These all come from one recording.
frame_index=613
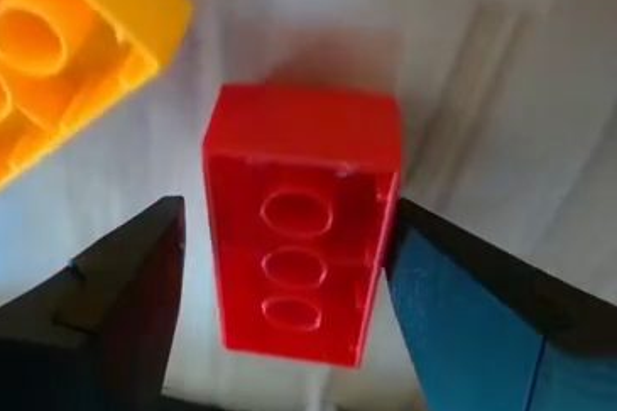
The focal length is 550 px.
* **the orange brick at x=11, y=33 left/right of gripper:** left
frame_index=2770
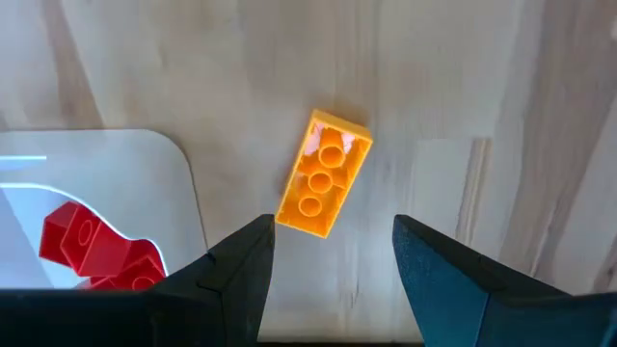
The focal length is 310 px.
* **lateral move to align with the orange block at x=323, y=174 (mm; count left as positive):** 4
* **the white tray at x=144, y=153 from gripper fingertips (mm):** 109
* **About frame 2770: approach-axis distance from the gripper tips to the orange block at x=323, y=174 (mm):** 60
